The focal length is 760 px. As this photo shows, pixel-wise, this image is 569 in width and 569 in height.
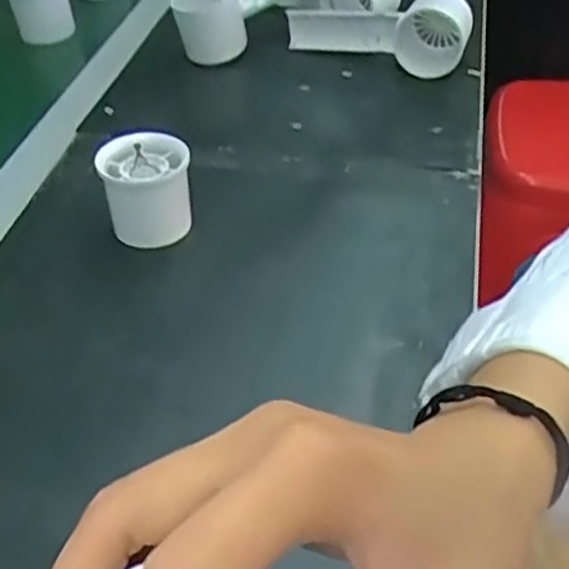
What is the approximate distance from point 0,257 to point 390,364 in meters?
0.251

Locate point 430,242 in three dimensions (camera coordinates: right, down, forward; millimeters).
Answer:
(96, -27, 504)

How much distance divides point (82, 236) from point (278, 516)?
1.218ft

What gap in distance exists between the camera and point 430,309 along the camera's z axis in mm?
456

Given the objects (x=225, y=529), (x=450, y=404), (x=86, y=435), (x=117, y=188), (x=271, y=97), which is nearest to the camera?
(x=225, y=529)

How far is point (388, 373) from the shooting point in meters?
0.413

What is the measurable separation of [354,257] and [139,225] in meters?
0.138

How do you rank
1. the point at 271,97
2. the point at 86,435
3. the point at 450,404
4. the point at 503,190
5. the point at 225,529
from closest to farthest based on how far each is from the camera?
the point at 225,529 → the point at 450,404 → the point at 86,435 → the point at 271,97 → the point at 503,190

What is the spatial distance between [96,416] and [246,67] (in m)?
0.385

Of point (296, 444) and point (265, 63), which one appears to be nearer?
point (296, 444)

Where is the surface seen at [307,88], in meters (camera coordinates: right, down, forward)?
(0.019, -0.166, 0.649)

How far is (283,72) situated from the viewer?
0.671 m

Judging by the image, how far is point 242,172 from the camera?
1.817 ft

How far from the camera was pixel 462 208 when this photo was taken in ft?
1.728

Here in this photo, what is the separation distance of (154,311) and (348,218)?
0.472ft

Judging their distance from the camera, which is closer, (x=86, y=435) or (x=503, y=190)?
(x=86, y=435)

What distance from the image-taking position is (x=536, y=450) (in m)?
0.228

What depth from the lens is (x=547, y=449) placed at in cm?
22.8

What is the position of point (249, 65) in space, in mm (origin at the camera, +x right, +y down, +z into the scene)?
(-31, -191, 669)

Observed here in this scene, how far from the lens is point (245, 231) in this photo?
1.654 feet

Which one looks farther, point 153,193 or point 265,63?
point 265,63

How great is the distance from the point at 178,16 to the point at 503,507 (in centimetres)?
54.4

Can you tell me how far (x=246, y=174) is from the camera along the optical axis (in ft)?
1.815
